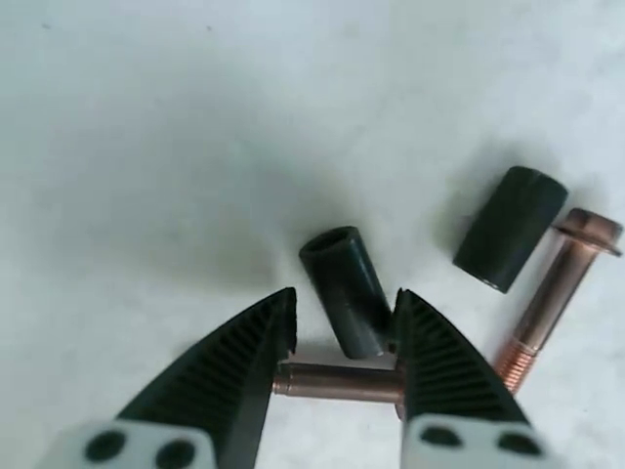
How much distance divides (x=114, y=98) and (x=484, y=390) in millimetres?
108

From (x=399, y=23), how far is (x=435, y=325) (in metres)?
0.079

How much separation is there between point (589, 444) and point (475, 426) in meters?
0.122

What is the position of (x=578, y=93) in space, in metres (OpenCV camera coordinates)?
(0.076, -0.042, 0.131)

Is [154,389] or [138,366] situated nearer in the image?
[154,389]

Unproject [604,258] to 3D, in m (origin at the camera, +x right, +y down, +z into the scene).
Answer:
(0.094, 0.008, 0.147)

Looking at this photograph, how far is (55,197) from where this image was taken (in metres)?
0.112

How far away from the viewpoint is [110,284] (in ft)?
0.391

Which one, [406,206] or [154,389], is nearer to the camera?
[154,389]

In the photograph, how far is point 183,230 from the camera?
11.9 centimetres

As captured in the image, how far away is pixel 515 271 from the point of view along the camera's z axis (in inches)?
4.88

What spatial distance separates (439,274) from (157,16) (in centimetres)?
10.5

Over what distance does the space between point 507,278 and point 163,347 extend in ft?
0.325

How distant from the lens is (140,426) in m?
0.076

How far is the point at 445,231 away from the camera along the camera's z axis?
0.440ft

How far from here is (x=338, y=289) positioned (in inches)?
4.67

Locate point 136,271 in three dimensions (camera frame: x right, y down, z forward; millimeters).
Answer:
(-50, 10, 120)

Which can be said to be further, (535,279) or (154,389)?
(535,279)

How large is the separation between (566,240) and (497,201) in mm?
30

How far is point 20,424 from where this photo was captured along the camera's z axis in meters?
0.123

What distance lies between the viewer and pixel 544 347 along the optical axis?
151 mm
